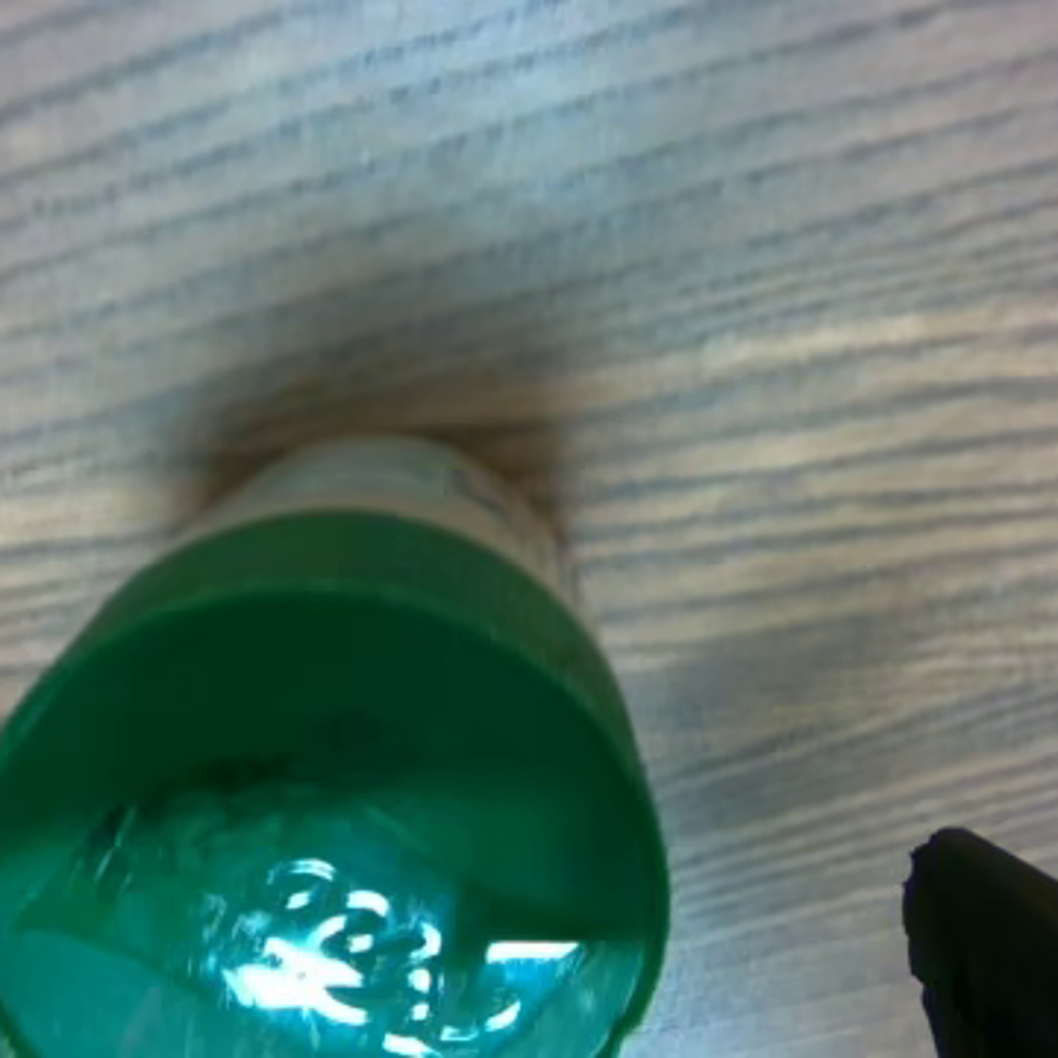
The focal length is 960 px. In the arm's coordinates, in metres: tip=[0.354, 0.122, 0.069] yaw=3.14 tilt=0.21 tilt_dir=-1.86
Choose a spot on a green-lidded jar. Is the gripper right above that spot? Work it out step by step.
Green-lidded jar: at (310, 853)
Going straight down, the gripper lands at: (480, 875)
Error right in the picture ≈ -0.014 m
Error up in the picture ≈ 0.013 m
Picture right, in the arm's axes = (cos(yaw), sin(yaw)) = (cos(3.14), sin(3.14)) = (-1.000, 0.002)
Picture up, in the arm's axes = (-sin(yaw), cos(yaw)) = (-0.002, -1.000)
Move = error right × picture right + error up × picture up = -0.014 × (-1.000, 0.002) + 0.013 × (-0.002, -1.000) = (0.014, -0.013) m
Target = tip + move = (0.354, 0.122) + (0.014, -0.013) = (0.368, 0.109) m
Length of the move = √(0.014² + (-0.013)²) = 0.019 m
Lined up (within 0.02 m)? 0.019 < 0.02, so yes
